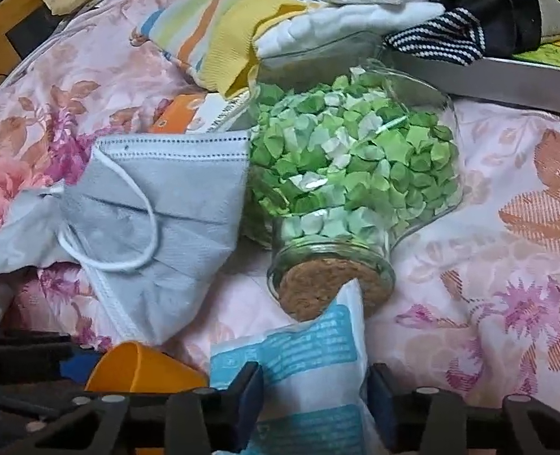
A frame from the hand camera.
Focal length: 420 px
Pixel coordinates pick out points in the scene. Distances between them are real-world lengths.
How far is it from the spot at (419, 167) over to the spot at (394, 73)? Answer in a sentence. My estimate is 6.1 cm.
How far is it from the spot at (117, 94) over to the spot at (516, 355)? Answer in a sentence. My estimate is 41.9 cm.
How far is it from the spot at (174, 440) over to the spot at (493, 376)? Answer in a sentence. My estimate is 11.7 cm.
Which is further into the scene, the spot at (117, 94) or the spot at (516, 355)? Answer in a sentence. The spot at (117, 94) lies farther out.
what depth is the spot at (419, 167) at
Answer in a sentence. Its depth is about 18.9 cm.
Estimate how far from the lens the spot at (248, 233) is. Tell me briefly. 21.9 cm, roughly.
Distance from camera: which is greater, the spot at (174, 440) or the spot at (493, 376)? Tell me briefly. Farther: the spot at (493, 376)
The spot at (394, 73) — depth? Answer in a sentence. That's 21.3 cm.
